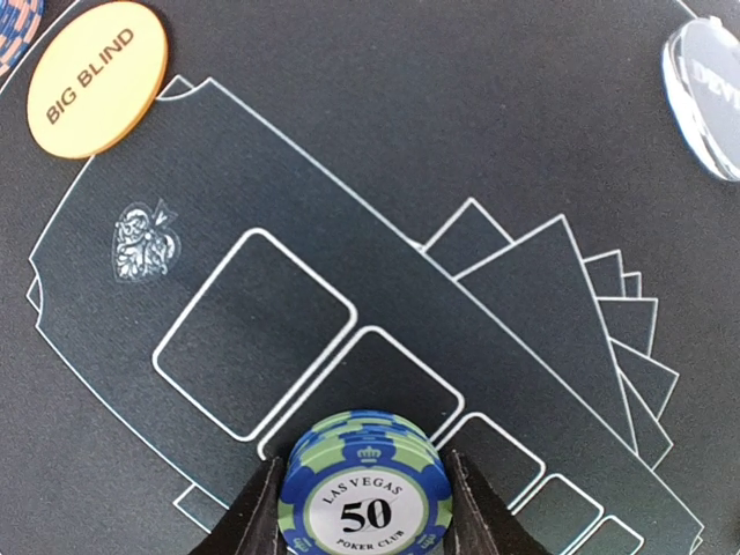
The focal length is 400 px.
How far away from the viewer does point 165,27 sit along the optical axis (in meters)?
0.088

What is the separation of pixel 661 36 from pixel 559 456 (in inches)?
5.62

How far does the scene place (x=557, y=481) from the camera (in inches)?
3.82

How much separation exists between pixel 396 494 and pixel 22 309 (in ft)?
0.379

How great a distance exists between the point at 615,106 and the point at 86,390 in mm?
173

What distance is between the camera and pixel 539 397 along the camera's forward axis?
96 mm

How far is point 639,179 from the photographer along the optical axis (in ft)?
0.310

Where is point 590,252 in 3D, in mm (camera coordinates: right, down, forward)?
(61, -6, 95)

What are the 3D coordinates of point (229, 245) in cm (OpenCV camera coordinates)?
(-3.1, -0.7, 9.1)

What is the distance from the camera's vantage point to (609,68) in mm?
93

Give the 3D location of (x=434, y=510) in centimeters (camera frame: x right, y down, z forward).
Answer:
(1.7, 5.3, 7.9)

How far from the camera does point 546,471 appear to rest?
9.7 cm

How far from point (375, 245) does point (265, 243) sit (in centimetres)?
2.6

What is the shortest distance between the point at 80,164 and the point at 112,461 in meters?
0.085

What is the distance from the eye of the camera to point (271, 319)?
9.2 centimetres

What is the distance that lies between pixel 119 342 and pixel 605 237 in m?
0.133

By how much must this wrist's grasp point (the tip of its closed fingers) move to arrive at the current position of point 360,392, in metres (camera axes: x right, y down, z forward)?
(-0.001, -0.023, 0.000)

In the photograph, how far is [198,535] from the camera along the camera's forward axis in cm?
9.4

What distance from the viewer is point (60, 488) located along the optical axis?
0.092m

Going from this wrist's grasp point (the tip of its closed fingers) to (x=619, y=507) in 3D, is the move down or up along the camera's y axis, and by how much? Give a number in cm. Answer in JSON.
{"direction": "down", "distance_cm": 2.6}

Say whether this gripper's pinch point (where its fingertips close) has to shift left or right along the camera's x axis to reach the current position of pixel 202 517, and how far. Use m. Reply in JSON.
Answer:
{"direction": "left", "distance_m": 0.046}

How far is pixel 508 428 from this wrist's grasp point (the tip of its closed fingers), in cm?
4.0
